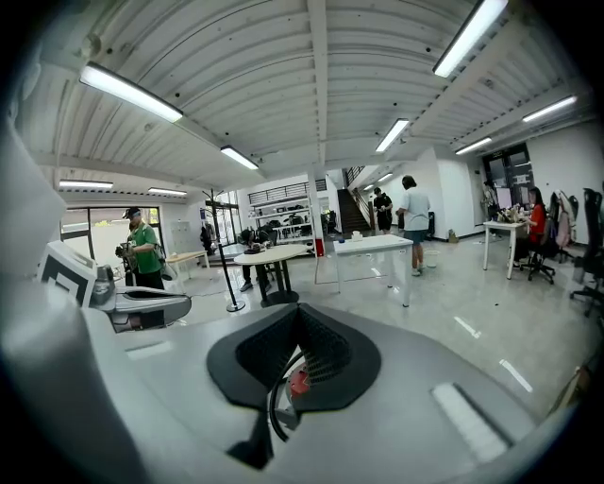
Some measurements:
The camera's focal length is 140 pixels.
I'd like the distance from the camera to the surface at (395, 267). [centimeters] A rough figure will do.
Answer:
230 cm.
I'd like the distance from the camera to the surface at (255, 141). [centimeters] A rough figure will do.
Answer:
237 cm.
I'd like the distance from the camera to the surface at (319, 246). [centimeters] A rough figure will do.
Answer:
398 cm.
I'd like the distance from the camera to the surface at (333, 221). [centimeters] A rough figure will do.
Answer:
586 cm.
